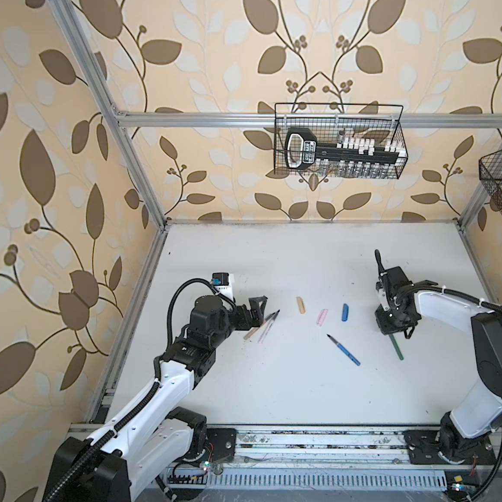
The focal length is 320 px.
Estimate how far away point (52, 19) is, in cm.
73.3
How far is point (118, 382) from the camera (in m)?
0.87
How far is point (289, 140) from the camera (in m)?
0.82
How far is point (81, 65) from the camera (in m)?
0.81
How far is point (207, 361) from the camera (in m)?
0.62
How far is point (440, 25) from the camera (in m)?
0.77
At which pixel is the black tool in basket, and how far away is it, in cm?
(303, 148), 84.5 cm
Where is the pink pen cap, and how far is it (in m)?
(322, 315), 0.966 m
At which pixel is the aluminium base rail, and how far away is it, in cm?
(286, 460), 73.8 cm
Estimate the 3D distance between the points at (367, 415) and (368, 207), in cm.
71.9
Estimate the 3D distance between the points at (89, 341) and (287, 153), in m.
0.74
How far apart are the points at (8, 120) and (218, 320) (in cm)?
55.7
